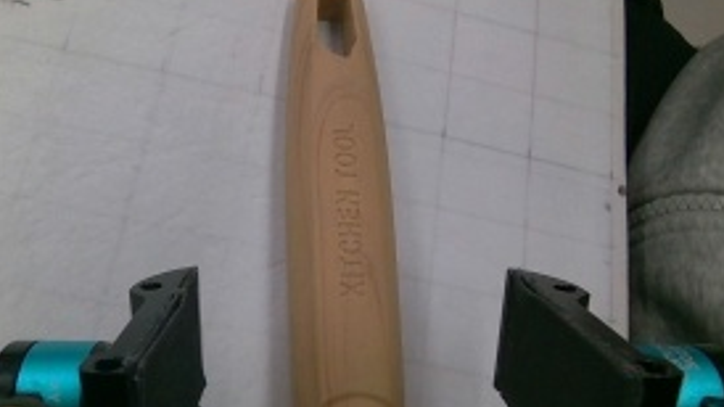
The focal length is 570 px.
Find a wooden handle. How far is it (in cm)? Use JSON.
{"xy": [344, 310], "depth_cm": 10.9}
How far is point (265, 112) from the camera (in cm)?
14.0
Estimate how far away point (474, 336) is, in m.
0.133
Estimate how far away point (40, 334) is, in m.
0.118
